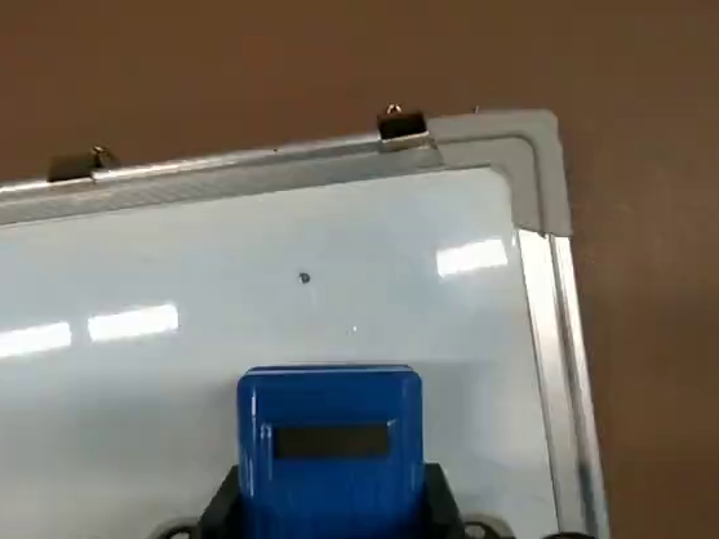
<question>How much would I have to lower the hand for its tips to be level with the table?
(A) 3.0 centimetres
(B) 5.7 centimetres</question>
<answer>A</answer>
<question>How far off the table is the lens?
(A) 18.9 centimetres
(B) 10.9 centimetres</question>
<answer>A</answer>
